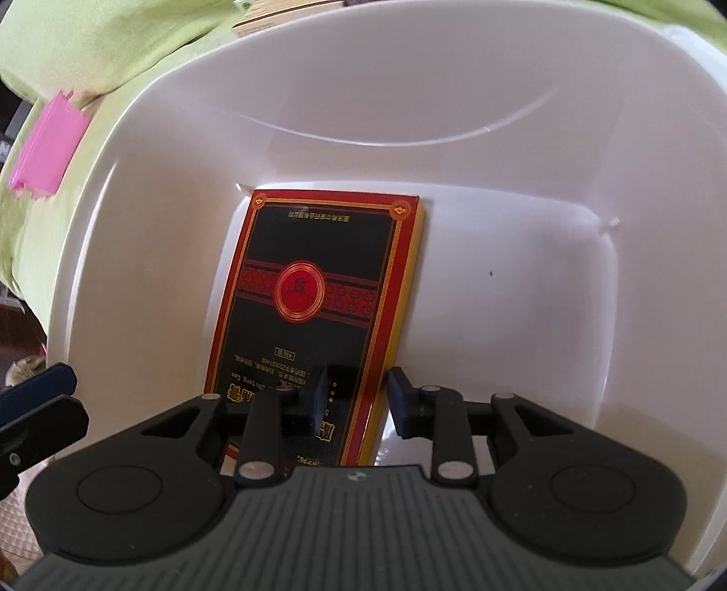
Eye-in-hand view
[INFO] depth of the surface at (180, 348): 6.8 in.
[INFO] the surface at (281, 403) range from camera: 3.7 in.
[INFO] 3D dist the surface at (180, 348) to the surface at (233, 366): 1.5 in.
